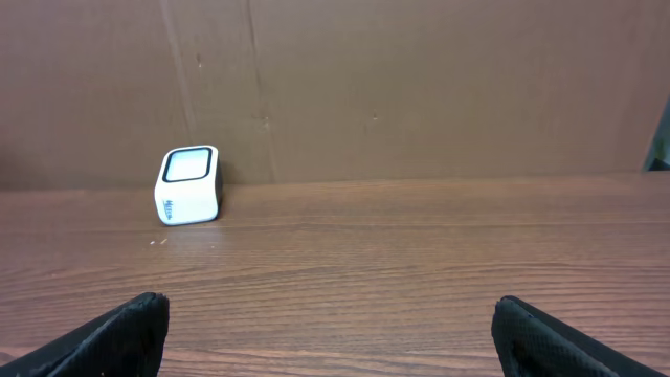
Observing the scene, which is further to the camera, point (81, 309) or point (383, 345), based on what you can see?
point (81, 309)

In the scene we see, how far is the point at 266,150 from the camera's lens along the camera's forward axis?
2.061ft

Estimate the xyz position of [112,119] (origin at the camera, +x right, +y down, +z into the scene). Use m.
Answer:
(-0.411, -0.126, 0.631)

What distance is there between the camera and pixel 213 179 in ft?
1.695

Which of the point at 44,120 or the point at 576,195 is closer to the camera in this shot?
the point at 576,195

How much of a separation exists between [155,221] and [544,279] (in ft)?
1.778

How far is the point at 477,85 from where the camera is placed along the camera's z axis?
0.548m

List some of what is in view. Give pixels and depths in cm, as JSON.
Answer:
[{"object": "brown board", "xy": [420, 85], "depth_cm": 55.6}]

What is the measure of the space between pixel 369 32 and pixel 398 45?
0.164ft

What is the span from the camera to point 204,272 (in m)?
0.412

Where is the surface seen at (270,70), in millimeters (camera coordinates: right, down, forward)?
(-103, -195, 566)

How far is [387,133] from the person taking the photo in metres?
0.595

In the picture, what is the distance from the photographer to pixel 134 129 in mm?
634

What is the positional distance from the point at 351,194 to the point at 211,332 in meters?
0.324

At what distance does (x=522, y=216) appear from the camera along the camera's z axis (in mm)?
483

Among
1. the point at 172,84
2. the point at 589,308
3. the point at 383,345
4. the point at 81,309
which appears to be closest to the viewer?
the point at 383,345

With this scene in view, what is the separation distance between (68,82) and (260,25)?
0.374 meters

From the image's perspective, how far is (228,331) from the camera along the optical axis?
12.87 inches
